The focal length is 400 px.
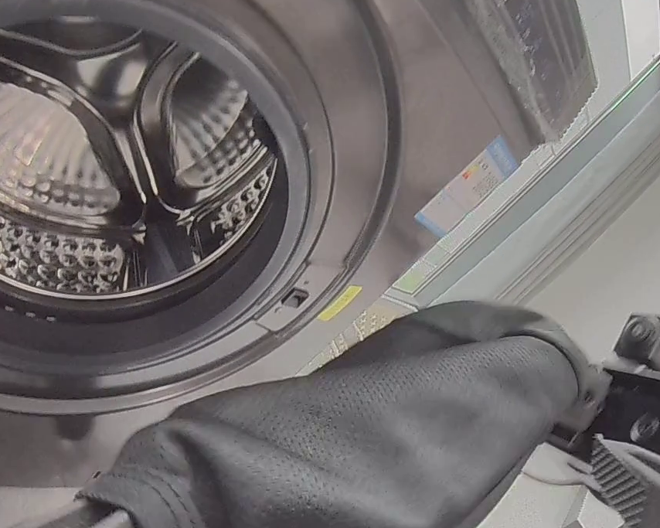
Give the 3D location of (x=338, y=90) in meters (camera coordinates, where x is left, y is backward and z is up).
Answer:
(-0.004, -0.252, 0.114)

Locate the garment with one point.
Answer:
[353, 475]

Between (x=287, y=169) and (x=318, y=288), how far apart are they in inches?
5.85

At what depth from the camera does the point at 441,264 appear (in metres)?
2.04

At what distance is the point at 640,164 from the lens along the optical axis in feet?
5.26

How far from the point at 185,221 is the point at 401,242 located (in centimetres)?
39.5

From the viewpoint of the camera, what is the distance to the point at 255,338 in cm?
41.5

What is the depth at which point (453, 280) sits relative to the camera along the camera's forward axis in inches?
77.01

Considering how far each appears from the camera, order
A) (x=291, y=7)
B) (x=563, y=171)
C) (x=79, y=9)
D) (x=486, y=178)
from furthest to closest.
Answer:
1. (x=563, y=171)
2. (x=486, y=178)
3. (x=291, y=7)
4. (x=79, y=9)

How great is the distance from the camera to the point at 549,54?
10.63 inches

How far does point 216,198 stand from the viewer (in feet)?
2.11

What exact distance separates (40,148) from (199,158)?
220mm

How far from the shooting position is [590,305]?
2051 mm

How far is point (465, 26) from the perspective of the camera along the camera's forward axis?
23.2cm

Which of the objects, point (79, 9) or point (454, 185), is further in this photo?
point (454, 185)

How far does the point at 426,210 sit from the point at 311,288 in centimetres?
13.4

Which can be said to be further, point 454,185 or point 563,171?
point 563,171

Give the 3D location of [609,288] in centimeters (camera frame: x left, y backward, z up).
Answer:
(-162.2, -199.4, -15.9)
